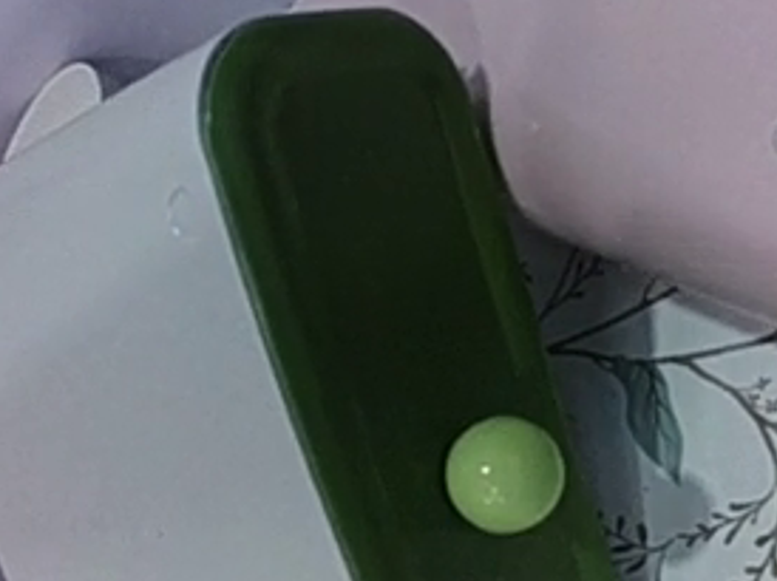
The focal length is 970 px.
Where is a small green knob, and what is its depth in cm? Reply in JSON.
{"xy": [506, 471], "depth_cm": 18.3}
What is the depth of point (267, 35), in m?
0.175
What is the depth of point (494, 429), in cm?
18.8
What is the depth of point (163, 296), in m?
0.181
